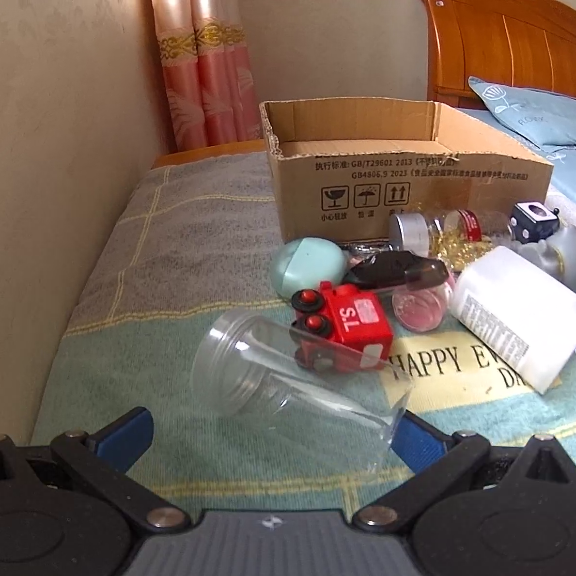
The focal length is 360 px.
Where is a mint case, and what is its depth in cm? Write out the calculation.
Position in the image: (307, 264)
Edge pixels: (269, 277), (345, 252)
Size in pixels = sqrt((345 - 269)^2 + (277 - 252)^2) = 80 px
True size: about 5.6 cm
Depth = focal length * true size / size in pixels = 360 * 5.6 / 80 = 25.2 cm
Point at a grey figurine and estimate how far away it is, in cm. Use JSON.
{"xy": [567, 252], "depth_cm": 19.4}
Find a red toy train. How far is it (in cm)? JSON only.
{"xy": [344, 330], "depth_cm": 18.3}
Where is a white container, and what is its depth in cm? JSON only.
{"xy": [523, 315], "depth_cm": 16.2}
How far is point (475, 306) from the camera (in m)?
0.19
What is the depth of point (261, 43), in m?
1.01
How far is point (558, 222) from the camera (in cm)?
21.7
